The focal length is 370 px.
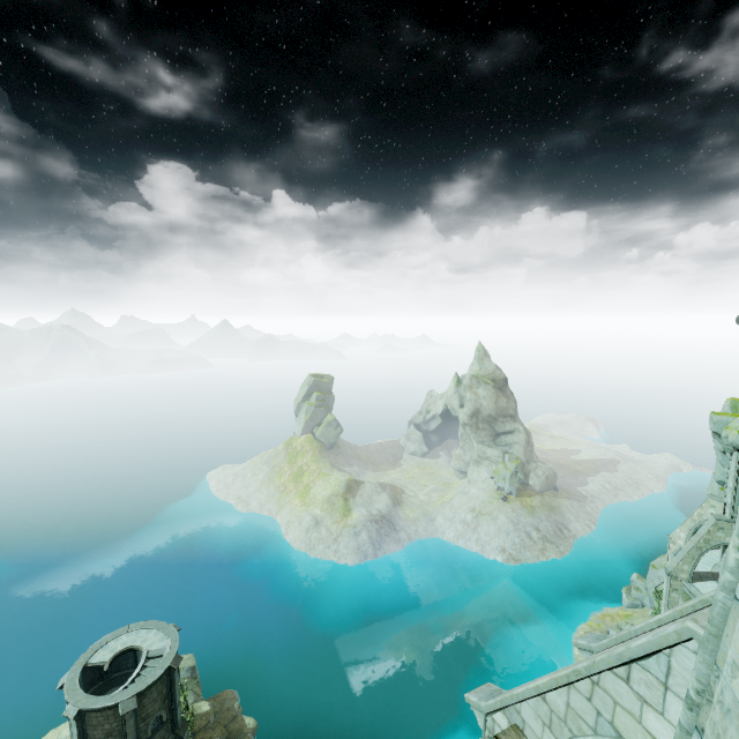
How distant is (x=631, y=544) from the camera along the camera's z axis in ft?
220

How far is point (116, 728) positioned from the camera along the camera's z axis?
2402cm

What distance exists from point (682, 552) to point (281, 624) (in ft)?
168

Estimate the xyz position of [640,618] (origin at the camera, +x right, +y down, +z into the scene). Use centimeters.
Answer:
(3426, 3148, 4675)

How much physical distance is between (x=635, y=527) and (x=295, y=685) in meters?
67.0

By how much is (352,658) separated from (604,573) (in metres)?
42.2

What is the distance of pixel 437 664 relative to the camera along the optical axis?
160ft

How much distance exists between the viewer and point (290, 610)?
5597cm

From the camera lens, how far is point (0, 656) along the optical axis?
53.8m

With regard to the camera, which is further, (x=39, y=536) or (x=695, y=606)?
(x=39, y=536)

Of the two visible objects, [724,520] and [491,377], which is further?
[491,377]

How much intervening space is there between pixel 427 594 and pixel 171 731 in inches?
1546

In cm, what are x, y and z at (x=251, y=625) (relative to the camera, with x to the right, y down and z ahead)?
(-1731, 3740, 5403)

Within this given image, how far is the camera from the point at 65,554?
72938mm

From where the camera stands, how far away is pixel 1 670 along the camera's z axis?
51.4m

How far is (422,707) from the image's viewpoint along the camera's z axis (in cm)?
4316

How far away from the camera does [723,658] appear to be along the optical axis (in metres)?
1.68

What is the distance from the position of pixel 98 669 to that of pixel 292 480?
51338 millimetres

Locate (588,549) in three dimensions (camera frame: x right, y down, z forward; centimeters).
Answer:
(3794, 3113, 6406)

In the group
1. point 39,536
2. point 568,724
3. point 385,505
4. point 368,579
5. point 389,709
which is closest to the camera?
point 568,724

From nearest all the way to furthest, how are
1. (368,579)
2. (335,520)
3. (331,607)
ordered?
(331,607) → (368,579) → (335,520)

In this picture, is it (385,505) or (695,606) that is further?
(385,505)

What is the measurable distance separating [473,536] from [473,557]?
3430 mm
